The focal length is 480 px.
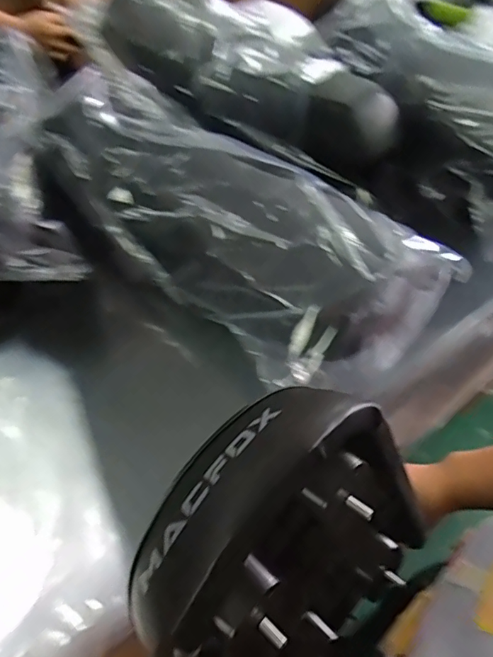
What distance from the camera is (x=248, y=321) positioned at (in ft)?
1.693

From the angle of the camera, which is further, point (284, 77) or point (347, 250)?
point (284, 77)

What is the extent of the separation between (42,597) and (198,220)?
1.395 feet

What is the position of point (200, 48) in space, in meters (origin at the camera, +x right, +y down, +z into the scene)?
(-0.072, -0.443, 0.756)

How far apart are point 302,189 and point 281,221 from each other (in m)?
0.050

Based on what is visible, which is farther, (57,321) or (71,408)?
(57,321)

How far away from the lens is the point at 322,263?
479mm

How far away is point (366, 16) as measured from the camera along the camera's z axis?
0.740 m

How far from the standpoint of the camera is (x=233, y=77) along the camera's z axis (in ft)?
2.204

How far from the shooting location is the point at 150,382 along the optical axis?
77.1cm

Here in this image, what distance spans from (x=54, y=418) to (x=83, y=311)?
0.209m

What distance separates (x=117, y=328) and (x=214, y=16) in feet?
1.758

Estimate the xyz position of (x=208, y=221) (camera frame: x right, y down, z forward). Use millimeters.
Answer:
(-42, -119, 534)

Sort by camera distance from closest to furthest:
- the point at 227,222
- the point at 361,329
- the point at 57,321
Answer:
the point at 361,329
the point at 227,222
the point at 57,321

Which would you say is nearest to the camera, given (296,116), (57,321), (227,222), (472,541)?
(472,541)

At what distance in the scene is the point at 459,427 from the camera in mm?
1514

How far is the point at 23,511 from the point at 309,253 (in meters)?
0.423

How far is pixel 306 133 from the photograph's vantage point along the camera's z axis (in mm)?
685

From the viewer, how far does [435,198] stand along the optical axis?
2.359ft

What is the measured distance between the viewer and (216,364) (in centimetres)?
76.1

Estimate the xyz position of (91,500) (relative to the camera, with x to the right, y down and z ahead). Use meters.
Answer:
(-0.177, 0.195, 0.543)

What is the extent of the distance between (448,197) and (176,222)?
15.75 inches

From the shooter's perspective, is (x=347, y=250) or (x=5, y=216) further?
(x=5, y=216)
